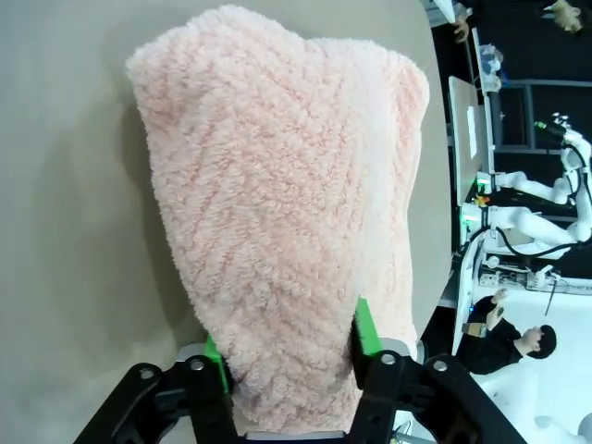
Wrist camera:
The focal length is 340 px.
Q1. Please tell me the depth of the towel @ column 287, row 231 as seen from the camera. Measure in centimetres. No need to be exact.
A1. approx. 12 centimetres

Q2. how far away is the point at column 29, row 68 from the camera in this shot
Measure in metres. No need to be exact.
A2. approx. 0.09 metres

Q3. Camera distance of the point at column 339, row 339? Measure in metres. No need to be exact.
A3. approx. 0.12 metres

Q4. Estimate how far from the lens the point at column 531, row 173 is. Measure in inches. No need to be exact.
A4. approx. 135 inches

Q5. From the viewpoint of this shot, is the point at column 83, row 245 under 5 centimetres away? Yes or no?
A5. no

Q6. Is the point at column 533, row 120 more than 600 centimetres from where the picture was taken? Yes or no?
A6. no

